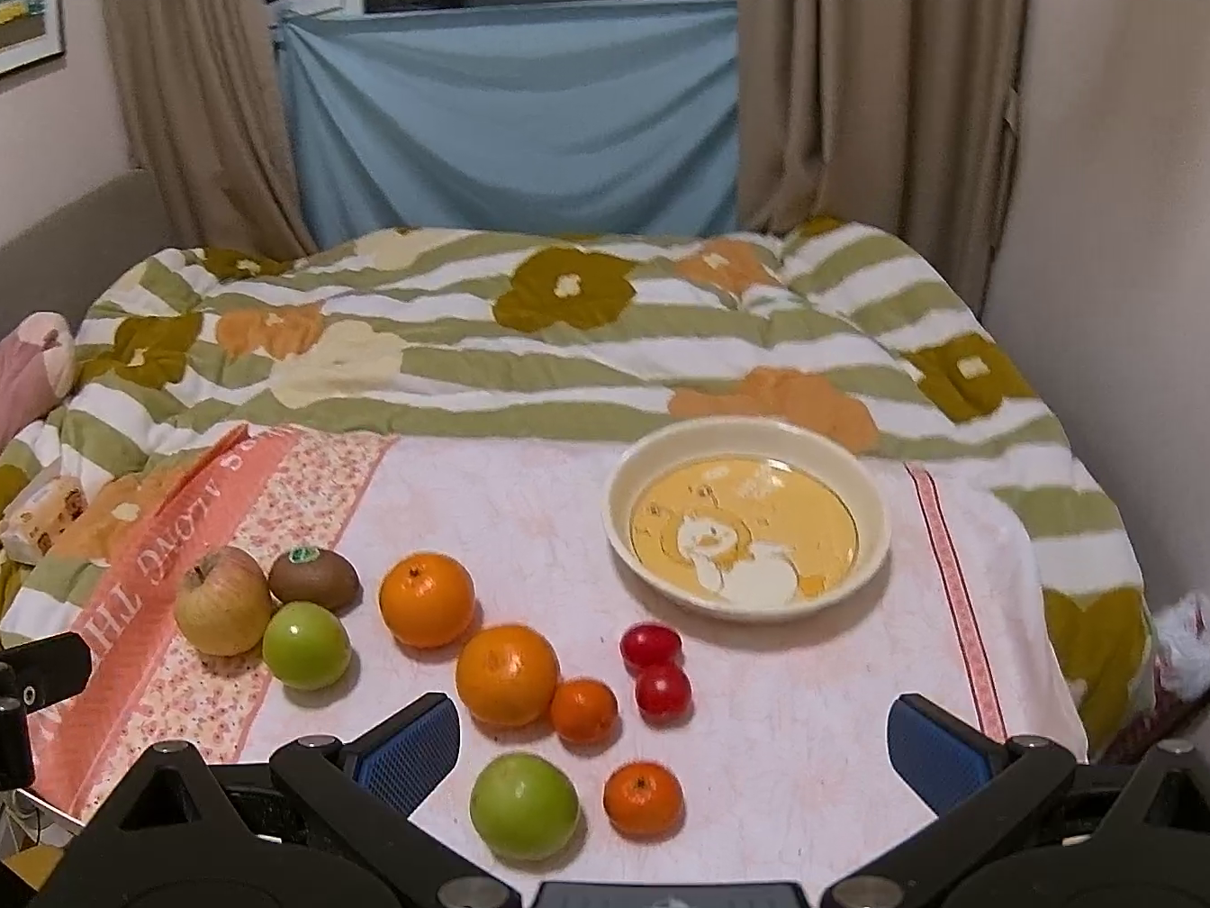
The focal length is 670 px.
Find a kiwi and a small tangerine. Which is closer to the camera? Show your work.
Kiwi: at (314, 576), depth: about 39.9 cm
Small tangerine: at (582, 708), depth: about 34.4 cm
Depths: 34.4 < 39.9
Answer: small tangerine
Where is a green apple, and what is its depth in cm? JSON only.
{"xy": [306, 644], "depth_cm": 35.1}
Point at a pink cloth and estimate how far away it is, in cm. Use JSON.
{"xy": [514, 489], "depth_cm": 51.2}
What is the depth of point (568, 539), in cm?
47.4
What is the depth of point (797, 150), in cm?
116.1
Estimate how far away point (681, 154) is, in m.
1.43
